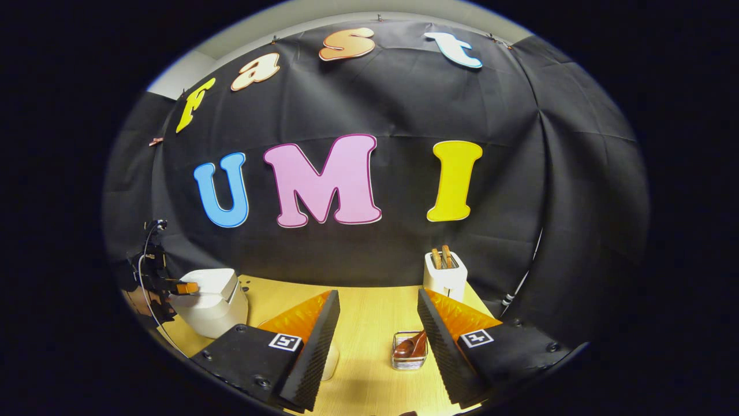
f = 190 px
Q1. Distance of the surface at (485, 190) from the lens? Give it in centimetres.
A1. ~54cm

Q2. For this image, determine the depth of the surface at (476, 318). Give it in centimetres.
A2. ~8cm

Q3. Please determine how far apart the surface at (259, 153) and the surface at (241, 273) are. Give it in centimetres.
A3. ~68cm

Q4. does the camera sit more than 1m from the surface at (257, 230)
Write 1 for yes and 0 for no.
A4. 0

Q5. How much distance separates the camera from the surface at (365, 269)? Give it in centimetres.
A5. ~68cm

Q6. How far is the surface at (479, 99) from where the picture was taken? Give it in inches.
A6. ~17in

